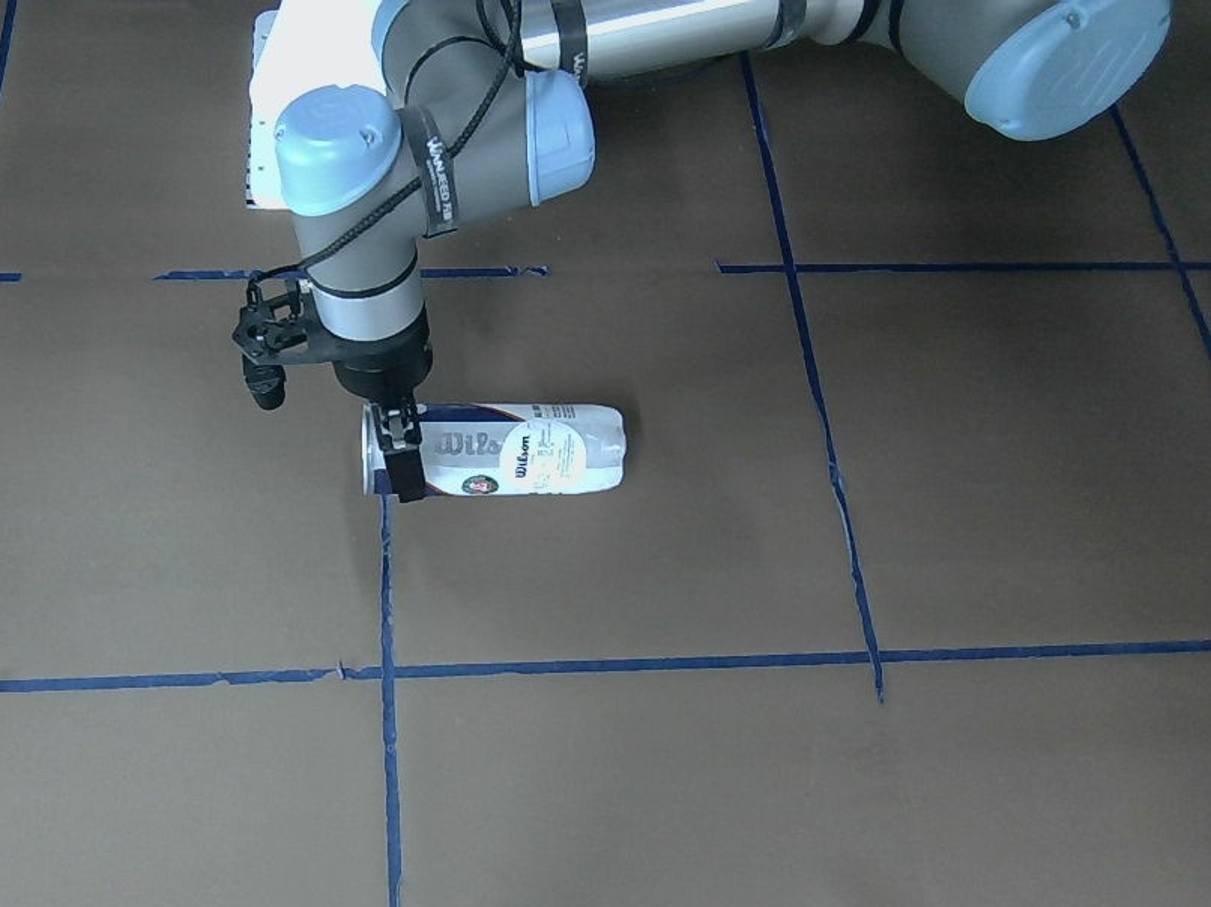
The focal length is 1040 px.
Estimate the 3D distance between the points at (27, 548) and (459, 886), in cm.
44.9
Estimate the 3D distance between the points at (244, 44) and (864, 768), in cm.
94.7
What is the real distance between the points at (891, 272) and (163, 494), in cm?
72.8
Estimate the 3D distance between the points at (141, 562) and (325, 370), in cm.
24.1
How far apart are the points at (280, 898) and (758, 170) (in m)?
0.840
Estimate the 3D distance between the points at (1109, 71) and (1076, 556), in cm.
40.1
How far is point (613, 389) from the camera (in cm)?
95.7
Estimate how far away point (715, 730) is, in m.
0.827
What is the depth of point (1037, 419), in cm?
96.3
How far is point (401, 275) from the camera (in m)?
0.671
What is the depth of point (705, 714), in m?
0.835
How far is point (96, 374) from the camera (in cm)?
93.2
